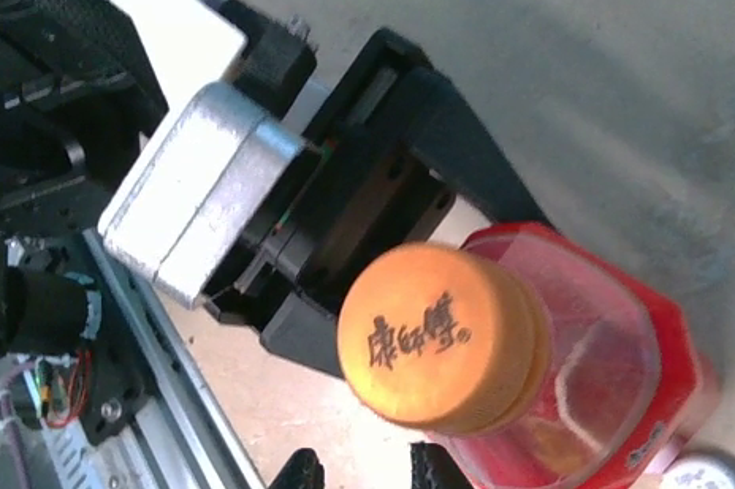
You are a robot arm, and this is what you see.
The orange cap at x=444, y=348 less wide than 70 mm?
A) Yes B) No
A) Yes
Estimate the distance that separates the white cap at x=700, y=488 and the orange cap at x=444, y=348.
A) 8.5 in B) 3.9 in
A) 8.5 in
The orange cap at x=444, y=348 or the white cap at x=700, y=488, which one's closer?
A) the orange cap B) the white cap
A) the orange cap
